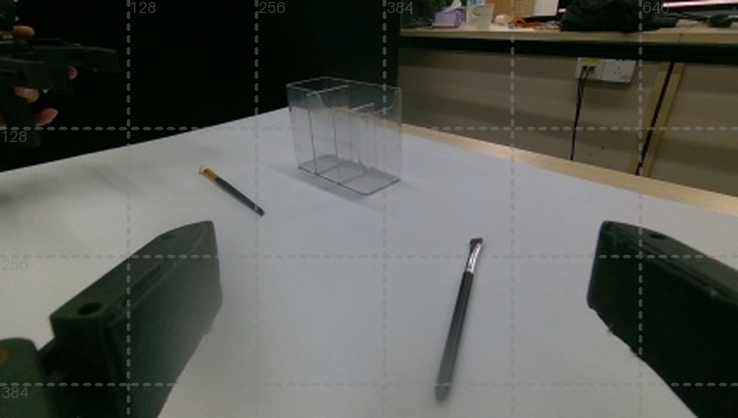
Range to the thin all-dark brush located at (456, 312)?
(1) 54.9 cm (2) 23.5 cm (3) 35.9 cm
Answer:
2
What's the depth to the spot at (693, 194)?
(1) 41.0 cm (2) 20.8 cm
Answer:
1
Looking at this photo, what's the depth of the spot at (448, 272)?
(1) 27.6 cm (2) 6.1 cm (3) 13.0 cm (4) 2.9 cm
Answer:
1
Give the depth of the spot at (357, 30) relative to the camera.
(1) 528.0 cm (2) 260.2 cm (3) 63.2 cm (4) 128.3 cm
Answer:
4
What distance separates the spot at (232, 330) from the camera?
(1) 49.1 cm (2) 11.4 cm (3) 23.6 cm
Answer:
3
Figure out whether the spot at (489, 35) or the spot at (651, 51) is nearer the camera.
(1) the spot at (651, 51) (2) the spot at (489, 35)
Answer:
1
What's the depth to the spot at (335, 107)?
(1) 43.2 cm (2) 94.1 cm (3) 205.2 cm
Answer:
1
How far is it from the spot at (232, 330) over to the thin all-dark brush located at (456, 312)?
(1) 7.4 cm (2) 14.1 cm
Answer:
2
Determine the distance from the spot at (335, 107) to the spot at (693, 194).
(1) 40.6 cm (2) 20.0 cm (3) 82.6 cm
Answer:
1
